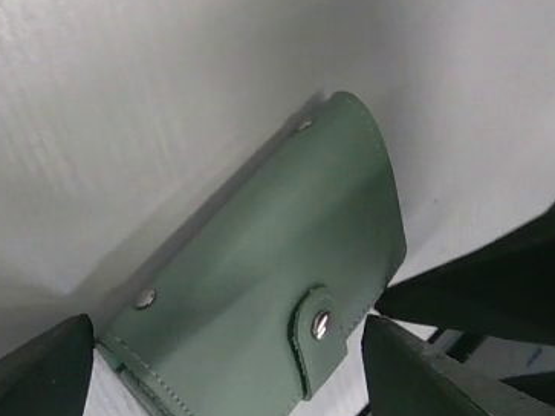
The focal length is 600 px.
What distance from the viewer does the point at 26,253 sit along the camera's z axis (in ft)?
0.426

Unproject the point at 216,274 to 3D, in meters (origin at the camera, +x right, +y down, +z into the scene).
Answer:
(-0.016, 0.017, 0.154)

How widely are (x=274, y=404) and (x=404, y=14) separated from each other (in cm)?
13.5

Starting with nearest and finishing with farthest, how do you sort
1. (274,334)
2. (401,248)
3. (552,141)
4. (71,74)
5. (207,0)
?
(71,74), (207,0), (274,334), (401,248), (552,141)

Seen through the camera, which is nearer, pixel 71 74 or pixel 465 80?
pixel 71 74

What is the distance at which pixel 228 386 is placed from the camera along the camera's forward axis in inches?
6.47

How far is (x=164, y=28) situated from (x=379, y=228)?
9.8 cm

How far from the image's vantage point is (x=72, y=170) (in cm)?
13.4

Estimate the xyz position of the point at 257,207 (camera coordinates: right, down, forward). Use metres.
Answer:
(-0.006, 0.000, 0.163)

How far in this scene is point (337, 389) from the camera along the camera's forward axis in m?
0.236

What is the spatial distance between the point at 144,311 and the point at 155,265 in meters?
0.017

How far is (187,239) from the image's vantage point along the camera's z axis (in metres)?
0.163

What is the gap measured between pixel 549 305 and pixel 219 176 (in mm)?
124

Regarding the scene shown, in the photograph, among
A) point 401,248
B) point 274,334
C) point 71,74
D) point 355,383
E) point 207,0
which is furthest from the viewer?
point 355,383

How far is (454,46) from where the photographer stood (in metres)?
0.237

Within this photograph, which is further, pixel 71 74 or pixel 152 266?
pixel 152 266

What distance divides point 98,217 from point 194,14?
0.055m

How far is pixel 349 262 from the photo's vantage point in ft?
0.639

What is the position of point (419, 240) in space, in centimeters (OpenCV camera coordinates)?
(5.9, 1.4, 25.5)

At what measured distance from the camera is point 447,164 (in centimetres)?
25.4

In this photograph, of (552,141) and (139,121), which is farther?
(552,141)

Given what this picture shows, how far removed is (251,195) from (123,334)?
0.051 metres

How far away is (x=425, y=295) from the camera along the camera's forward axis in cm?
21.6
